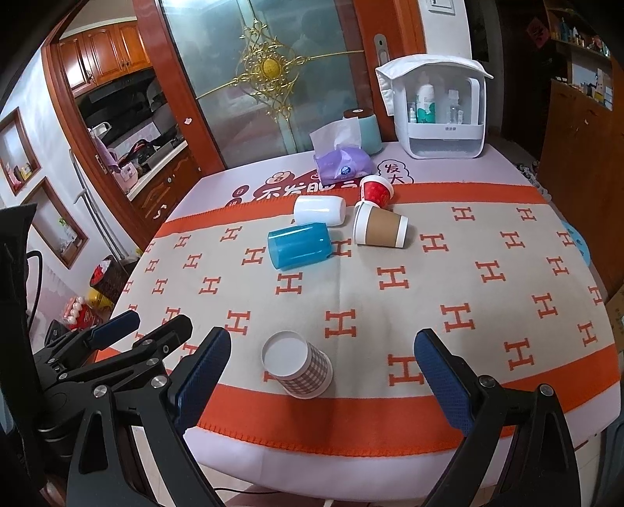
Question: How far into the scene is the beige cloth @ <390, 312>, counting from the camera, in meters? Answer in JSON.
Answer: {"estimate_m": 0.344}

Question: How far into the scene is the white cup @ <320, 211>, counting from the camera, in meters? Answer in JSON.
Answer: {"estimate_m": 0.457}

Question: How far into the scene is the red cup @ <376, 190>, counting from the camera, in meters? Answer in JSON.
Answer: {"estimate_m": 0.444}

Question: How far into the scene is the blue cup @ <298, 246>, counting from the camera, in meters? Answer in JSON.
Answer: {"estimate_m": 0.404}

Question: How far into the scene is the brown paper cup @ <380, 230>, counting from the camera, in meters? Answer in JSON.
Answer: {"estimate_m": 0.388}

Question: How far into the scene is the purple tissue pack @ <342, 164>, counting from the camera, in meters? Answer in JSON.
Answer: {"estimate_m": 0.567}

